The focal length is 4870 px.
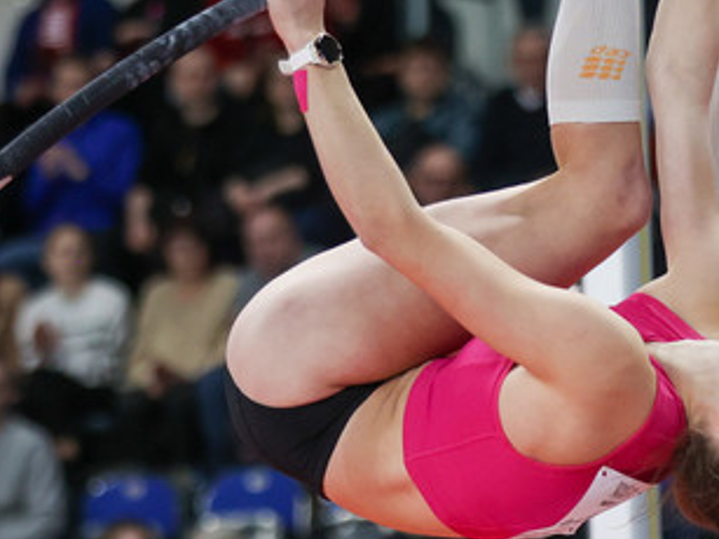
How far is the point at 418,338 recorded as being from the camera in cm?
716

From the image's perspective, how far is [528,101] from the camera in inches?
611

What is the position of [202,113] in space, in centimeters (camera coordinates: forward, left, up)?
(1769, 57, 57)

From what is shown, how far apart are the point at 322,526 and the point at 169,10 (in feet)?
14.2

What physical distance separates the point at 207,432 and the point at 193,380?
0.25m

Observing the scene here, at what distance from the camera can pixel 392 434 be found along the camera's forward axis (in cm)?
707

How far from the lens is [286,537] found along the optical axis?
14651 mm

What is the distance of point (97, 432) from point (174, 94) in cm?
222

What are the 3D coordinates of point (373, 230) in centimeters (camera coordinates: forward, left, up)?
(635, -2, 5)

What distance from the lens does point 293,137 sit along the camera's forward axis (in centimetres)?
1710

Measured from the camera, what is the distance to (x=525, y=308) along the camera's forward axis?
20.6 ft

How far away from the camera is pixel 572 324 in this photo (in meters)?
6.28

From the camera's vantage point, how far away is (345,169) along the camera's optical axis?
637cm

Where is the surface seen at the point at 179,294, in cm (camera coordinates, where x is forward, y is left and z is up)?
(1661, 61, -8)

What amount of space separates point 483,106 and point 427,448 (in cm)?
884

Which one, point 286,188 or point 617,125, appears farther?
point 286,188

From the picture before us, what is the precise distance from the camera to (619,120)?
7377mm

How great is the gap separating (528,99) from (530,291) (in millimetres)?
9231

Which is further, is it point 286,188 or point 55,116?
point 286,188

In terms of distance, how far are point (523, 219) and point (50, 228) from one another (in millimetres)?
11015
